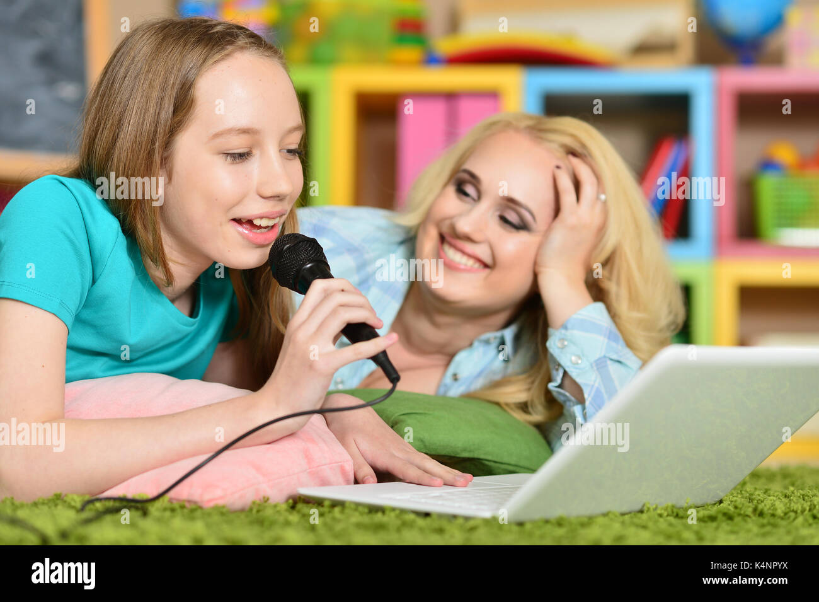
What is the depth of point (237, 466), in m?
0.87
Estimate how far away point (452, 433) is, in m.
1.11
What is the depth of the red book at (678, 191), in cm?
231.1
